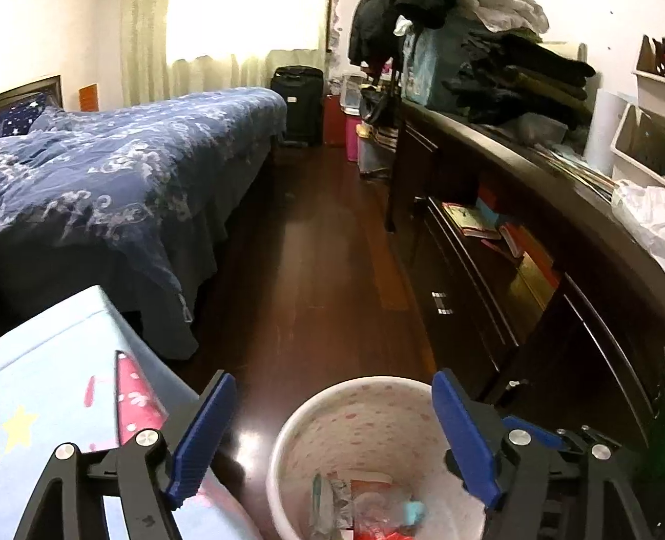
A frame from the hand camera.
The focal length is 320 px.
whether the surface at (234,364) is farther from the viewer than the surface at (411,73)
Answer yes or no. no
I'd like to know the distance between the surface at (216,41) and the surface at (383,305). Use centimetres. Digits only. 283.1
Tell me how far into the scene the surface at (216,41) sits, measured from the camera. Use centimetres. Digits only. 220.6
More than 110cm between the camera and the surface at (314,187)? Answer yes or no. yes
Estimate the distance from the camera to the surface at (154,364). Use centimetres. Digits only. 37.0
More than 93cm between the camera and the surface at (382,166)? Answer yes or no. yes
